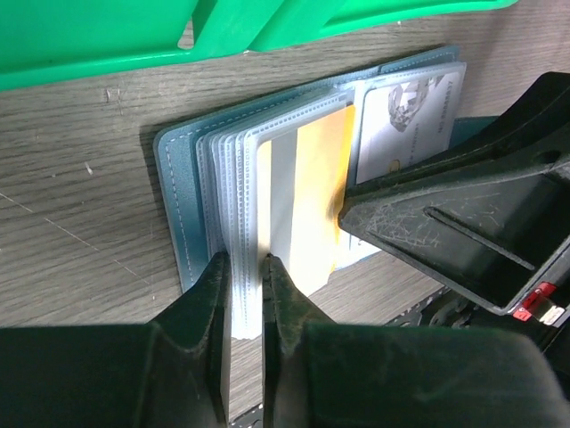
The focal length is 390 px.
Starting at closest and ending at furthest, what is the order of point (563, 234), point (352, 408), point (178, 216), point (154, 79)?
point (352, 408)
point (154, 79)
point (178, 216)
point (563, 234)

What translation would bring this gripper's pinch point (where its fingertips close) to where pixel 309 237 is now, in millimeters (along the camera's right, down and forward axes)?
(26, -9, 13)

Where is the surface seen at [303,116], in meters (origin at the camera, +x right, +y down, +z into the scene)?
(0.006, -0.033, 0.132)

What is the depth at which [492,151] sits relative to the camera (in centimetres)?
17.5

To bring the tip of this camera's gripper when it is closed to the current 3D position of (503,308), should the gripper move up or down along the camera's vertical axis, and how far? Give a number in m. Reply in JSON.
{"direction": "down", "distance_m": 0.021}

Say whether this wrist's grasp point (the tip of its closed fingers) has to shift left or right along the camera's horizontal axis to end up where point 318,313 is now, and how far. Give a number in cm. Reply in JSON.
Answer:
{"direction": "right", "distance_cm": 2.3}

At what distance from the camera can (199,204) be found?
0.438 ft

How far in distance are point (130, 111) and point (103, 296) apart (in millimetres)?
65

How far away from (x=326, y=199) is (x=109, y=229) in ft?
0.28

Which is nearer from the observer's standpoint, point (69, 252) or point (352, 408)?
point (352, 408)

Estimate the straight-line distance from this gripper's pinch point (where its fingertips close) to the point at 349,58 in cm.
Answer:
9.0

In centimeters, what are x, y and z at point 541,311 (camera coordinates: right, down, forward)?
(10.5, 4.0, 16.7)

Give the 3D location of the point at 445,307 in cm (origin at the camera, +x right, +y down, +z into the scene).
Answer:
(14.3, 8.4, 35.7)

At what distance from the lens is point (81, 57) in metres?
0.07

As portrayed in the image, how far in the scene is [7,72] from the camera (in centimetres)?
5.8

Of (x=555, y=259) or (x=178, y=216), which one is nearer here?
(x=178, y=216)

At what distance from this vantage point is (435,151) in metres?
0.20

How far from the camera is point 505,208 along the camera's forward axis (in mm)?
165

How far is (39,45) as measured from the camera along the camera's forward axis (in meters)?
0.06

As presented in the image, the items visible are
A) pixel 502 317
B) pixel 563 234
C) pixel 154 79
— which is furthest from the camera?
pixel 502 317

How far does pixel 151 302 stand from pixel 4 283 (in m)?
0.05

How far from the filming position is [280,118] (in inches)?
4.96

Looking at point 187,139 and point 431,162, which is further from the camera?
point 431,162

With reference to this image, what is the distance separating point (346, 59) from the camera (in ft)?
0.51

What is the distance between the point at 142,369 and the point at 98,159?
0.284ft

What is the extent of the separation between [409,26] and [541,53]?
15.3cm
